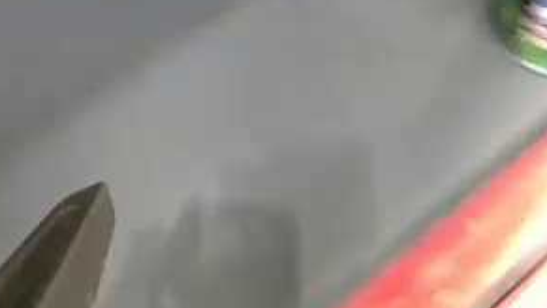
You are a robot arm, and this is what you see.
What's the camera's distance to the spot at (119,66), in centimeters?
29 cm.
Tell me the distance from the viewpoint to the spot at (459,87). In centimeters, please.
27 cm.
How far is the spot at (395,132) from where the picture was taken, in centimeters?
26 cm.
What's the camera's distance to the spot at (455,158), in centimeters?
25 cm.
